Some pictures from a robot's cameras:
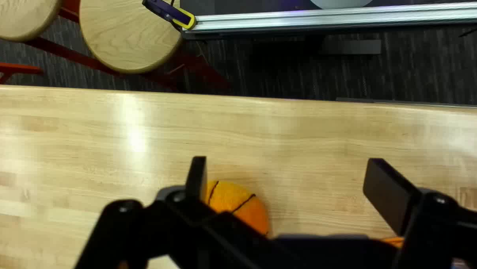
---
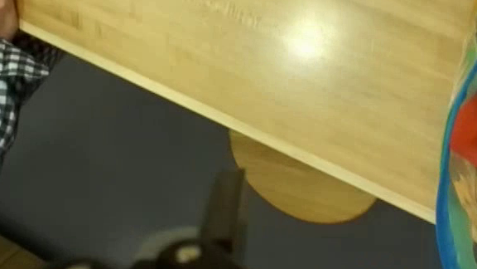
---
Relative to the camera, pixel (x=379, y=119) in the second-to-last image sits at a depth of 405 millimetres.
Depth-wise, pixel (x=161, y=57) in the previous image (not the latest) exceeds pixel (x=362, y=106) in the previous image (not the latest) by 477 millimetres.
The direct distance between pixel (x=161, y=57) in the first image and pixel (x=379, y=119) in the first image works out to 680 millimetres.
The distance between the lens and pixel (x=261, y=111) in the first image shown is 434 millimetres.
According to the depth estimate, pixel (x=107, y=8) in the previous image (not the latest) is 906 millimetres from the camera.
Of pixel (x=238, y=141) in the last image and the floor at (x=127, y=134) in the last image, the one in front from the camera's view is pixel (x=238, y=141) in the last image.
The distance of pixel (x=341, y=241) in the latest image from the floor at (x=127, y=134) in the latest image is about 909 millimetres.
